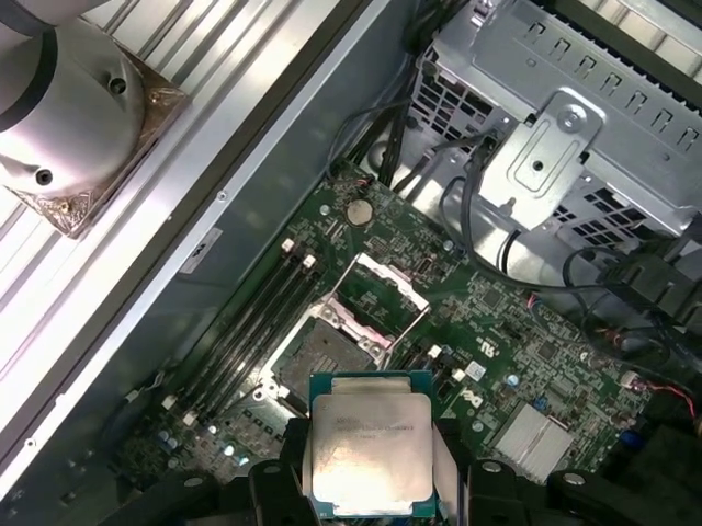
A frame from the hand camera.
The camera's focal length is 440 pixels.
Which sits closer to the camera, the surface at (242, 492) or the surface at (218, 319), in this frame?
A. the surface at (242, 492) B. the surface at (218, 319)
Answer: A. the surface at (242, 492)
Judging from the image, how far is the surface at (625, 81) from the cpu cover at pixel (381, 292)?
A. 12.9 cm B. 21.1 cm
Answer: B. 21.1 cm
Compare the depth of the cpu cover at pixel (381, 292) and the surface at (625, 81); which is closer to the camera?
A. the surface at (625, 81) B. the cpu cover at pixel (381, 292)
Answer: A. the surface at (625, 81)
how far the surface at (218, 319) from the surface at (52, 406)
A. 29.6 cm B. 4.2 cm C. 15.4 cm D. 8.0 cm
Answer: C. 15.4 cm
